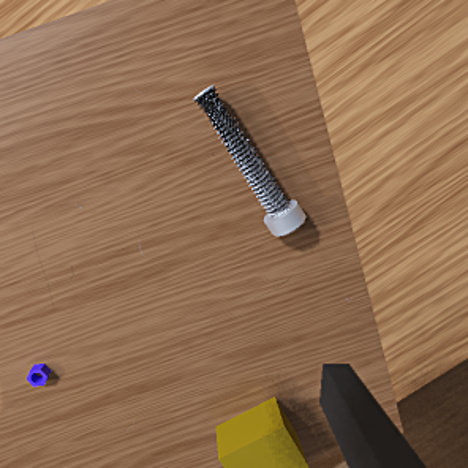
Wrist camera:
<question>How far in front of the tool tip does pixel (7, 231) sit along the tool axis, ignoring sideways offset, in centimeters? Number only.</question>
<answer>13.4</answer>
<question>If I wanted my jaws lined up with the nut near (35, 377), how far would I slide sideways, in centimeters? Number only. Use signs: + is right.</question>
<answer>-10.9</answer>
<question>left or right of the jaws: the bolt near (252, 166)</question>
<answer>right</answer>
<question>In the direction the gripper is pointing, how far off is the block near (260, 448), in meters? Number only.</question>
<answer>0.112</answer>
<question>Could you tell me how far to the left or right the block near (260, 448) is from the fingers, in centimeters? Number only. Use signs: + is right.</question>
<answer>5.3</answer>
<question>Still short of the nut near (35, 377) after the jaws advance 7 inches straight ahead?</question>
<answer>No.</answer>
